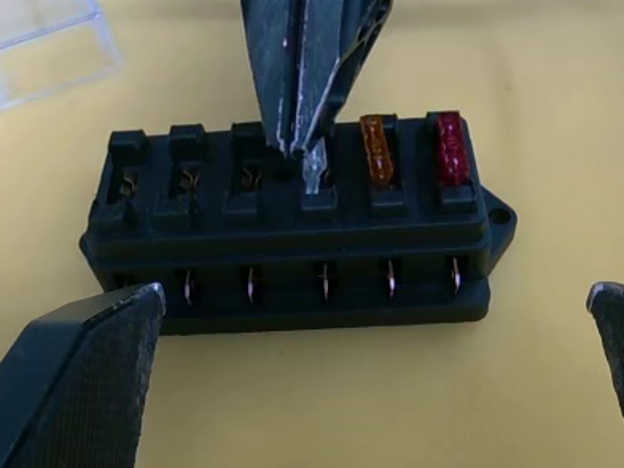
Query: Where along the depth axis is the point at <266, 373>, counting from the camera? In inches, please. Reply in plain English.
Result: The estimated depth of the point at <266, 373> from the camera is 5.5 in.
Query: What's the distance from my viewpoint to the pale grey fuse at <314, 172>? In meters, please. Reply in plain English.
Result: From the viewpoint of this photo, the pale grey fuse at <314, 172> is 0.140 m away.
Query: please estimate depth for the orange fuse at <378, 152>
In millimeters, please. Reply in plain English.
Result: The depth of the orange fuse at <378, 152> is 130 mm.
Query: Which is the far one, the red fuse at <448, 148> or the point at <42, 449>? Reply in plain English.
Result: Comparing the point at <42, 449> and the red fuse at <448, 148>, the more distant object is the red fuse at <448, 148>.
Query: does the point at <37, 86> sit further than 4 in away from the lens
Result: Yep.
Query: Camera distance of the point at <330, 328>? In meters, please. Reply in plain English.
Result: The estimated depth of the point at <330, 328> from the camera is 0.147 m.
